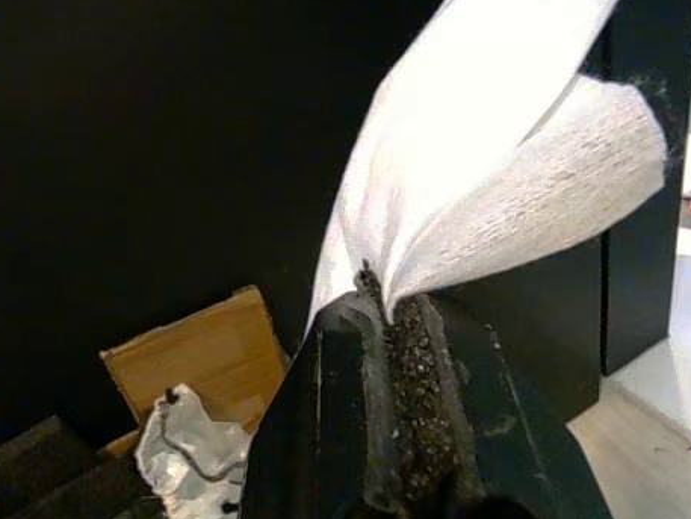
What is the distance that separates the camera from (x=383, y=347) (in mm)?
75

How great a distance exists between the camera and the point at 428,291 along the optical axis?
0.277ft

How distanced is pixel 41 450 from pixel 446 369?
57.4 cm

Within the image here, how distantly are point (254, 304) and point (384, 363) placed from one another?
1.698 ft

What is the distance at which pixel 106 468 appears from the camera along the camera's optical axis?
55.9 centimetres

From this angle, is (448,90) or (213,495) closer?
(448,90)

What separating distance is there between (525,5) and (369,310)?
0.057 metres

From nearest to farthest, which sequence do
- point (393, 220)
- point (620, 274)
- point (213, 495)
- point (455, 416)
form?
point (455, 416) → point (393, 220) → point (213, 495) → point (620, 274)

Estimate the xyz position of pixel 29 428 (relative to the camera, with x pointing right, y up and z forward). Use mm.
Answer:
(-287, -154, 546)

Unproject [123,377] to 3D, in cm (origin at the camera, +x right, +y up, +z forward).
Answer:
(-20.2, -10.7, 55.1)

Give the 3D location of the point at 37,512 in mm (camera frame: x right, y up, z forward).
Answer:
(-276, -226, 539)

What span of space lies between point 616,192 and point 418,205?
0.086 ft

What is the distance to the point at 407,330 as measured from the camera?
77 mm

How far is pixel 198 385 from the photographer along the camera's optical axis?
23.01 inches

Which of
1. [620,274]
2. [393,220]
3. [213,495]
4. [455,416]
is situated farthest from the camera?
[620,274]

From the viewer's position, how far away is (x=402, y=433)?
65 mm

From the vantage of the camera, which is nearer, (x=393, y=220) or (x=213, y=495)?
(x=393, y=220)

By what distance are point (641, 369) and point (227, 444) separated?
714 millimetres

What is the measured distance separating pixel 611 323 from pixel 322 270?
90.7 centimetres

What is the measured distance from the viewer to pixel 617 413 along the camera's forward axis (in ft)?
3.094

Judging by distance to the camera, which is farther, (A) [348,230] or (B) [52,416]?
(B) [52,416]

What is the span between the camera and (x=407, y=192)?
0.093m

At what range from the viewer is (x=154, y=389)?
1.860 ft
